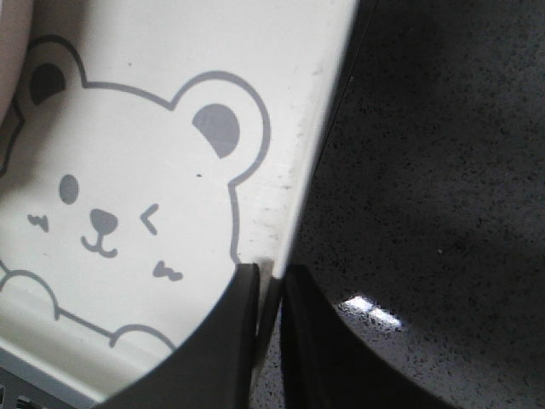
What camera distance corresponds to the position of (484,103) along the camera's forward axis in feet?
0.75

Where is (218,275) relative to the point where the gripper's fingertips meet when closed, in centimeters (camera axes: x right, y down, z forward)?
(-1.7, -0.4, 1.0)

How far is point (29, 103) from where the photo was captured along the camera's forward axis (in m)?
0.14

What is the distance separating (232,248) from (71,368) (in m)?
0.07

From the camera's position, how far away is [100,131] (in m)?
0.14

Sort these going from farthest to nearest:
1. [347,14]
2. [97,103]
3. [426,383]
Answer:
1. [426,383]
2. [97,103]
3. [347,14]

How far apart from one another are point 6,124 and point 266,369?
189 mm

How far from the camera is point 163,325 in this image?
137mm

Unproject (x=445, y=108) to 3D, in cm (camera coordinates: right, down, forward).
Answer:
(9.4, -4.5, 23.4)

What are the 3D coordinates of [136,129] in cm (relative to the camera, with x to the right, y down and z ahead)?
(-4.4, -2.0, 13.6)

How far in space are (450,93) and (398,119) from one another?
3.1cm

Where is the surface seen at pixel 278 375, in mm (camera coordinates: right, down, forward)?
(3, 109, 249)

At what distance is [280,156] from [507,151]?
0.15 meters

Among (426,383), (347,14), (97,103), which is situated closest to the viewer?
(347,14)

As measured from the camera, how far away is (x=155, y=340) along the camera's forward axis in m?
0.14

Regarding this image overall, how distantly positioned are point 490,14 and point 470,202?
0.332ft

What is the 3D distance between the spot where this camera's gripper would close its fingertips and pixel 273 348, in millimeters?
144

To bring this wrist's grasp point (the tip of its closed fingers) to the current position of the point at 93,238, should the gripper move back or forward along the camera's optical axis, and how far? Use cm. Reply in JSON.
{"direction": "forward", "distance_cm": 2.2}

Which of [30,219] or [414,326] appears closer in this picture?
[30,219]

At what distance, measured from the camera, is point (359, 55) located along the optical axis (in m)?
0.25

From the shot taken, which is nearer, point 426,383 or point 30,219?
point 30,219

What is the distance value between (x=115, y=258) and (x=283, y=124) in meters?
0.07

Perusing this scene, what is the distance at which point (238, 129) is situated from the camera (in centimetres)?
12.6

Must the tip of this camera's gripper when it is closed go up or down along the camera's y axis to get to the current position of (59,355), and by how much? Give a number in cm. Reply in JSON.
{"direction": "down", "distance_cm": 2.6}

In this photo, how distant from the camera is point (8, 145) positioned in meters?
0.15

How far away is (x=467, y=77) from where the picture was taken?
0.23 meters

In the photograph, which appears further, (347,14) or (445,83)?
(445,83)
